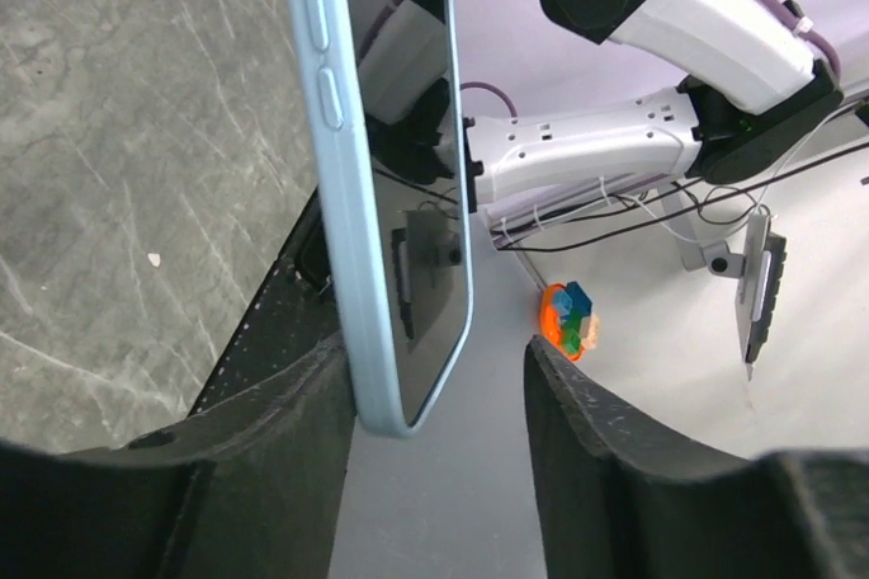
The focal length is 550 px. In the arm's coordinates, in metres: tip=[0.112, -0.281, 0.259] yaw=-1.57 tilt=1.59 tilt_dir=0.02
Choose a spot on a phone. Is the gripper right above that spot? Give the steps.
Phone: at (371, 14)
Spot straight below the gripper: (432, 346)
Error right in the picture ≈ -0.068 m
Error up in the picture ≈ 0.038 m
Picture right, in the arm's axes = (cos(yaw), sin(yaw)) = (cos(-1.57), sin(-1.57)) = (0.001, -1.000)
Picture up, in the arm's axes = (-sin(yaw), cos(yaw)) = (1.000, 0.001)
Move = error right × picture right + error up × picture up = -0.068 × (0.001, -1.000) + 0.038 × (1.000, 0.001) = (0.038, 0.068) m
Target = tip + move = (0.112, -0.281) + (0.038, 0.068) = (0.150, -0.213) m
Distance to move = √(0.038² + 0.068²) = 0.078 m
Lined up (within 0.02 m)? 0.078 ≥ 0.02, so no
